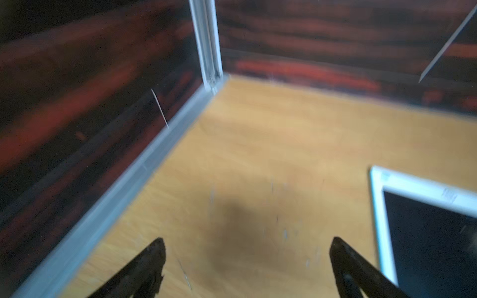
How far off are the gripper fingertips from the tall tablet located at (425,232)? Report lengths in inches.
Answer: 9.0 inches
